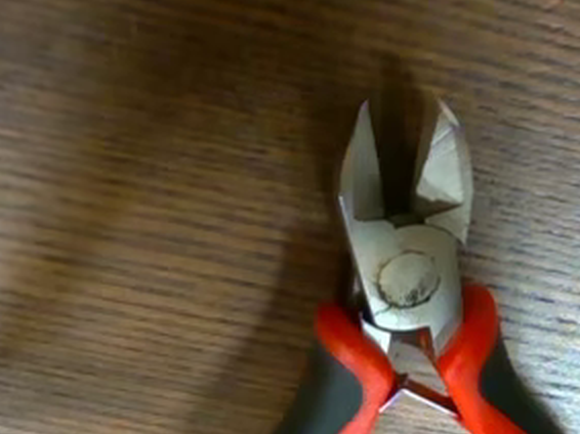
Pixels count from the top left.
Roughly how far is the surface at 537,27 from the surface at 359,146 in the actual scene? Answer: Going straight from the surface at 537,27 to the surface at 359,146 covers 2.4 cm.
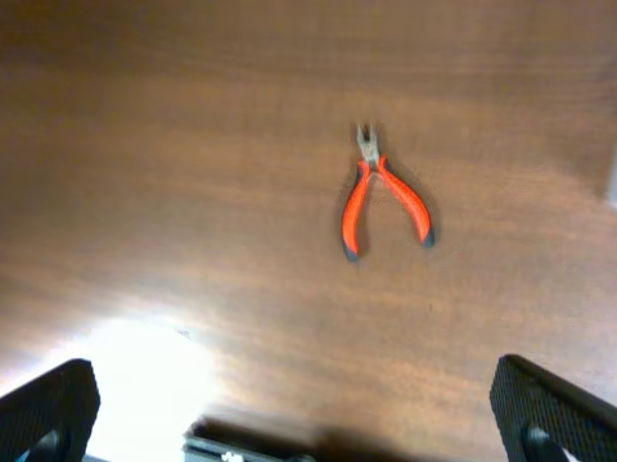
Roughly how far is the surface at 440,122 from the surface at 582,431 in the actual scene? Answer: Going straight from the surface at 440,122 to the surface at 582,431 covers 29.7 cm.
